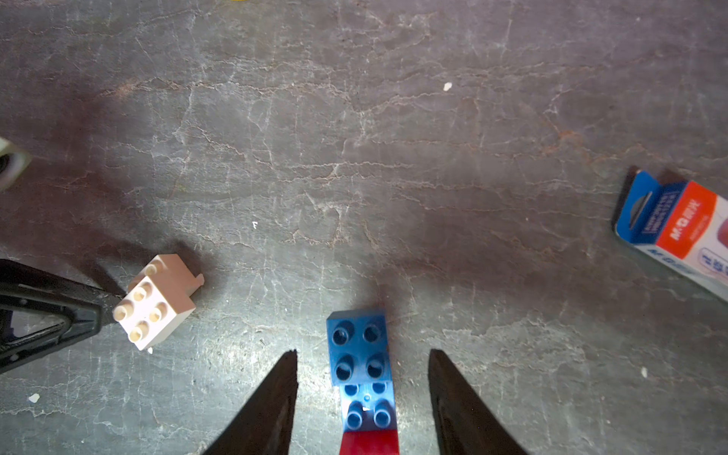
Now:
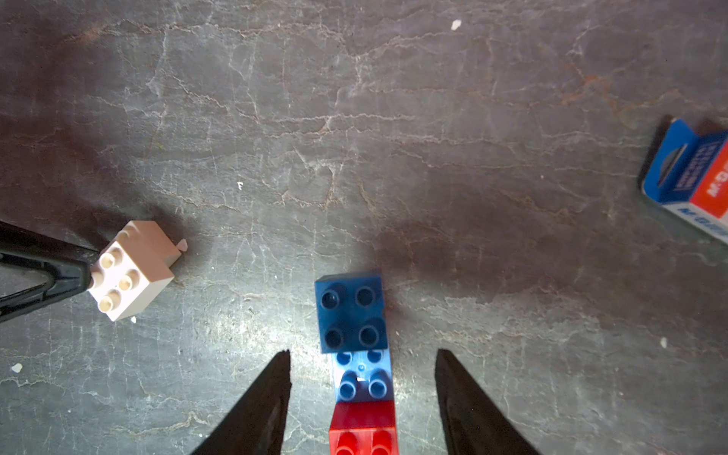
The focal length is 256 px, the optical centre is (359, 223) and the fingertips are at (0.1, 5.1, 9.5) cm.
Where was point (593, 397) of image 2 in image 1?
[583, 425]
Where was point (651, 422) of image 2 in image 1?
[637, 449]
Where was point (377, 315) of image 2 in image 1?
[382, 350]
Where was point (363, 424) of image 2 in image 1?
[368, 452]
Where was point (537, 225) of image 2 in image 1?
[524, 262]
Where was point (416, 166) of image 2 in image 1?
[414, 209]
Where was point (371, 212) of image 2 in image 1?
[374, 250]
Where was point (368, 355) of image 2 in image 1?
[373, 386]
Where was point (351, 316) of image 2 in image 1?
[359, 352]
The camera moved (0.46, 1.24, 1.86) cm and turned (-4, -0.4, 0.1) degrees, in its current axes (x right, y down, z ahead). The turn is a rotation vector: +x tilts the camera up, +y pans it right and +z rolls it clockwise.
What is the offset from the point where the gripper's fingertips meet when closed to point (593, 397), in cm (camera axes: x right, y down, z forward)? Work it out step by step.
Same point in image 1: (583, 425)
Lens distortion: small
With the camera's turn undone = (583, 425) rotated by (4, 0.4, -0.1) degrees = (575, 398)
Disparity in x = 575 - 593 = -18 px
Pixels from centre = 575 - 359 = 216 px
Depth = (focal length * move right - pixels from centre * move ahead) / disparity = (256 * 0.46 - 216 * 1.86) / (-18) = (117.76 - 401.76) / (-18) = -284 / (-18) = 15.8 cm
Right of the camera ~ 14.5 cm
Down from the camera ~ 10.1 cm
Offset = (right, down, depth) - fingertips = (14.5, 10.1, 15.8) - (0.1, 5.1, 9.5) = (14.4, 5.0, 6.3) cm
Between the fingers? no
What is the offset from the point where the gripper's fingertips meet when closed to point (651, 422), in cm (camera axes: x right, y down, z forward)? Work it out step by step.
Same point in image 1: (637, 449)
Lens distortion: small, but non-square pixels can throw off triangulation
Estimated depth ~ 16.1 cm
Right of the camera ~ 18.4 cm
Down from the camera ~ 11.7 cm
Offset = (right, down, depth) - fingertips = (18.4, 11.7, 16.1) - (0.1, 5.1, 9.5) = (18.3, 6.6, 6.6) cm
Between the fingers? no
